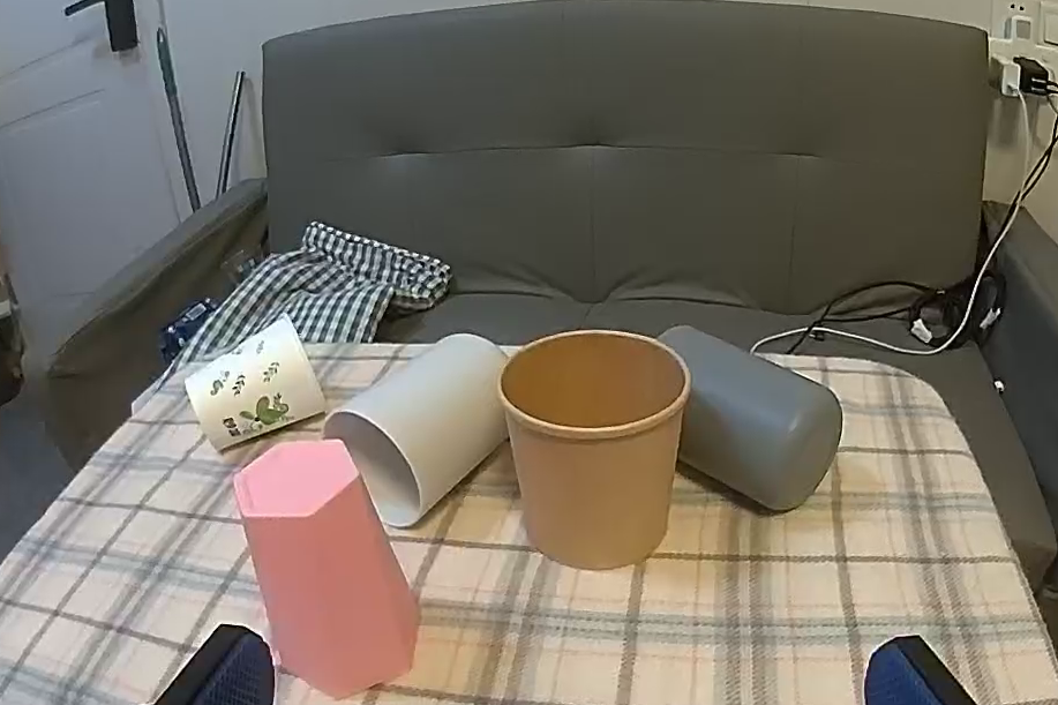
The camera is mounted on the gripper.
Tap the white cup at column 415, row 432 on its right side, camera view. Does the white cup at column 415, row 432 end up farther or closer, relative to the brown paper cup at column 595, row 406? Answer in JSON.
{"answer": "farther"}
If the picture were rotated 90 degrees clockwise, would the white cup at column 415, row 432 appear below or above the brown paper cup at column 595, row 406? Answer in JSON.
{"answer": "above"}
